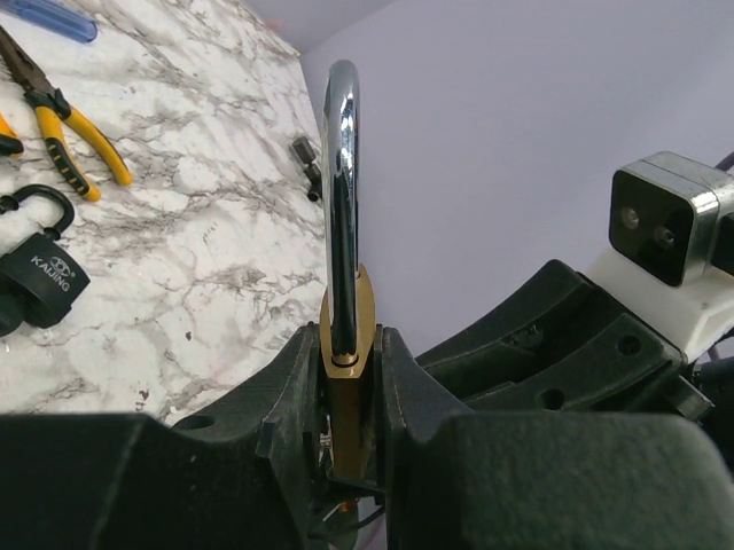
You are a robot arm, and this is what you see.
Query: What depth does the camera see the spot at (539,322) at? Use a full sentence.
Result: From the lens, the spot at (539,322) is about 18.6 centimetres away.
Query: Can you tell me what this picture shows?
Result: A gripper holds a brass-coloured padlock with a shiny shackle, with a marble-patterned table holding pliers and a black padlock beside it.
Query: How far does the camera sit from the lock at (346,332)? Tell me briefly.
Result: The scene depth at the lock at (346,332) is 11.3 centimetres.
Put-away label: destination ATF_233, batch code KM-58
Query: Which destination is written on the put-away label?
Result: The destination on the label is ATF_233.
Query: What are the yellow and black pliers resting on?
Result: The marble-patterned tabletop
